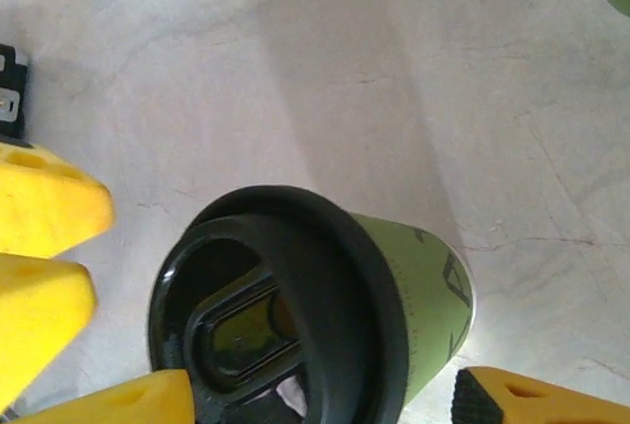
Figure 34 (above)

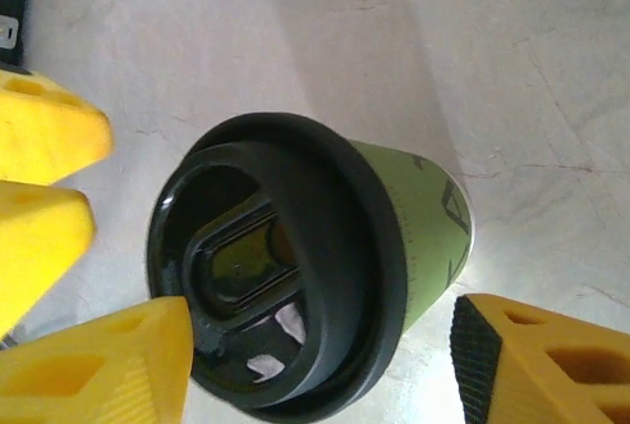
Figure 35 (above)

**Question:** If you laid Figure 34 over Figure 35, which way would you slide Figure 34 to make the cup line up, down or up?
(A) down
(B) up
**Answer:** B

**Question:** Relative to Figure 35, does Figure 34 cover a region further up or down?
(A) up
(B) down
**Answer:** A

